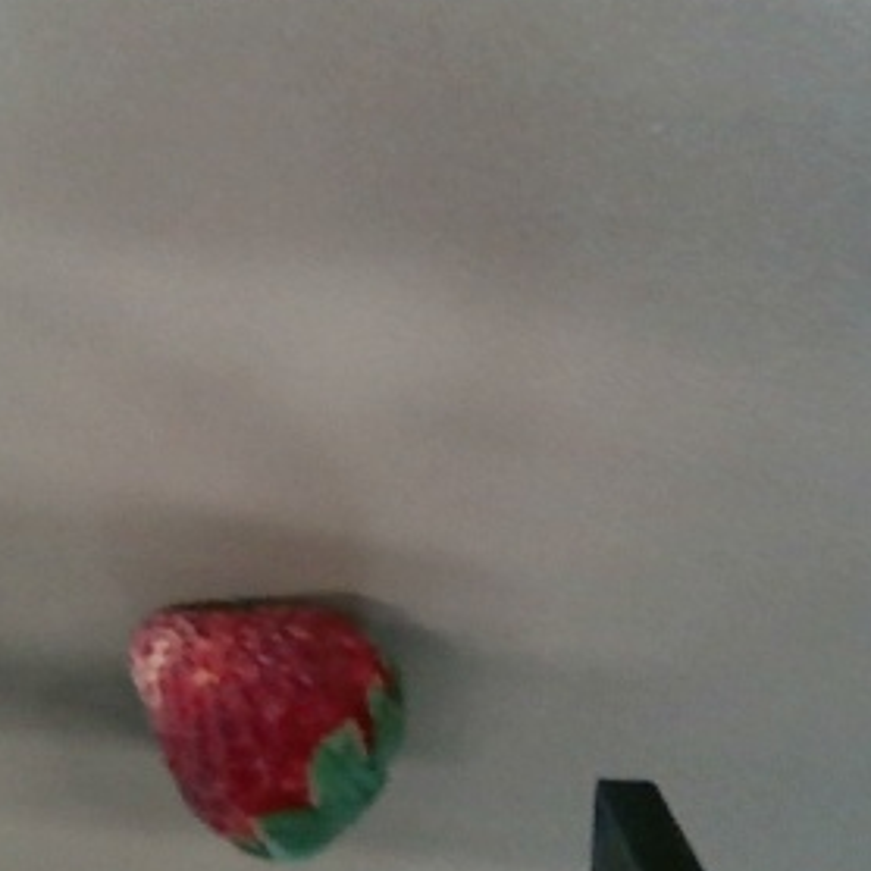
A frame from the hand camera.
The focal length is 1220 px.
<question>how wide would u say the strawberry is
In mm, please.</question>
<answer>Approximately 30 mm.</answer>
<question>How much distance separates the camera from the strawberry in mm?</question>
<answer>Approximately 148 mm.</answer>
